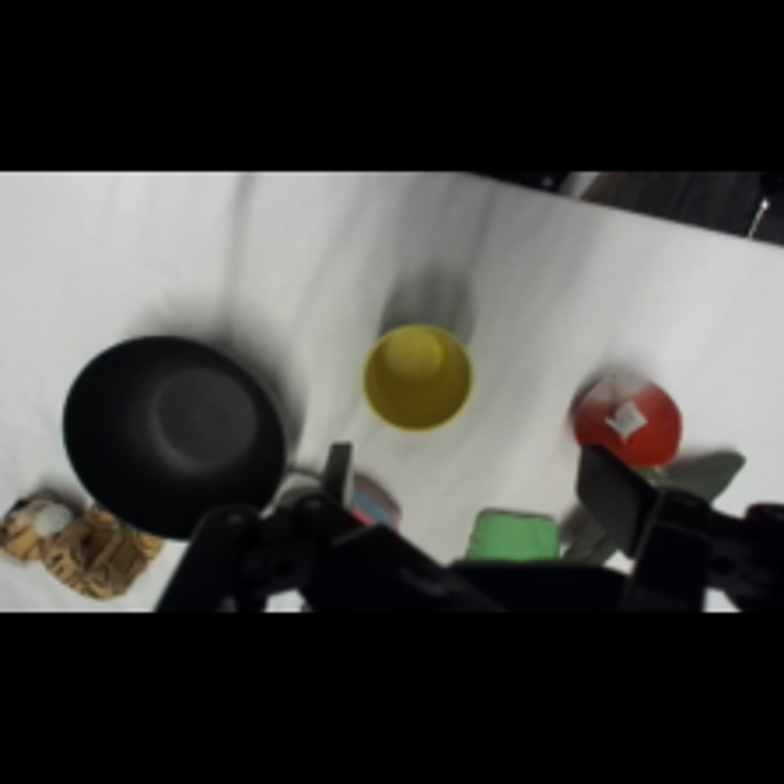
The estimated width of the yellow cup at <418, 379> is 85 millimetres.
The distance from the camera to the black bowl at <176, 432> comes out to 393 millimetres.
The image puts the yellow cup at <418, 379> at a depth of 377 millimetres.
